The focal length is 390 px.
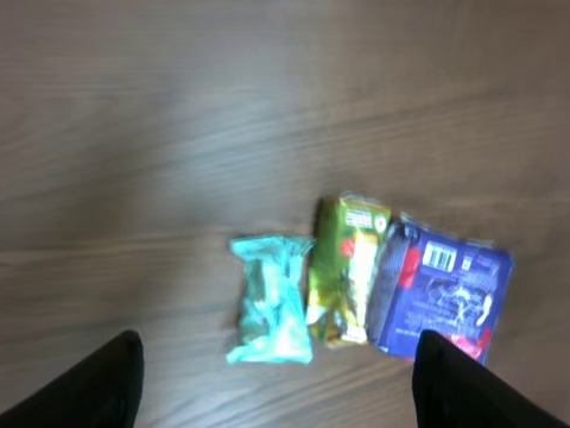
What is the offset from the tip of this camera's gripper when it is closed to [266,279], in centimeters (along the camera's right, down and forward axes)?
(-1.2, 2.4, 24.3)

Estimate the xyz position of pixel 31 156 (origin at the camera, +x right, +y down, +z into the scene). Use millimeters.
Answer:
(-209, -47, 309)

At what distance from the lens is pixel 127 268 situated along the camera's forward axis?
0.339 meters

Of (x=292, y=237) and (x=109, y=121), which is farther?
(x=292, y=237)

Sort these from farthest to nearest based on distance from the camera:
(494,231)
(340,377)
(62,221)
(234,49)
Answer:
1. (494,231)
2. (340,377)
3. (234,49)
4. (62,221)

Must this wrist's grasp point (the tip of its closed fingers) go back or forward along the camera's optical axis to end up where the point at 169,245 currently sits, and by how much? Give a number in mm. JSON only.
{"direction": "forward", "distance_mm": 251}

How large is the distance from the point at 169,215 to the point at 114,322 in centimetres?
10.8

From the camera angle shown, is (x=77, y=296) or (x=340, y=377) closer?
(x=77, y=296)

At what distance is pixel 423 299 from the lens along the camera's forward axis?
0.358 metres

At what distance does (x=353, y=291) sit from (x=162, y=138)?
8.44 inches

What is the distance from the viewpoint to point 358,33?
0.374 m

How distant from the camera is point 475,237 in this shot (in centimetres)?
43.8

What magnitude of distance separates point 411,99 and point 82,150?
1.038ft

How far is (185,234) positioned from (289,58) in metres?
0.188

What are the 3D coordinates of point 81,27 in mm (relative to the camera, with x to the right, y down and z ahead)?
(-167, -153, 309)

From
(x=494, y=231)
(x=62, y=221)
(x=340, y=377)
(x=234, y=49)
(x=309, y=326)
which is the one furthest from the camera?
(x=494, y=231)

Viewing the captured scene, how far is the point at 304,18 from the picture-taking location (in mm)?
358

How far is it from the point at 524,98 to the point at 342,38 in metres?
0.224

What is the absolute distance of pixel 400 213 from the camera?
40.8cm

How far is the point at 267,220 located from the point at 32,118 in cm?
21.7

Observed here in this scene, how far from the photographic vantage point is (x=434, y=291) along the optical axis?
0.359 metres

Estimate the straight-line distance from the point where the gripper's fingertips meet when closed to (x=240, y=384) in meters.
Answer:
0.318

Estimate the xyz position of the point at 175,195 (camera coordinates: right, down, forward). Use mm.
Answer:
(-99, -17, 344)

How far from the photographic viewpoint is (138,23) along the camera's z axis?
1.051ft

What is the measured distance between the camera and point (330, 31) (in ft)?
1.202

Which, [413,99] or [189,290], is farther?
[413,99]

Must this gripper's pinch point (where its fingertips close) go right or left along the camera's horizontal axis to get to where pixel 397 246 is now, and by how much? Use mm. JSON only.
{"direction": "right", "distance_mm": 109}
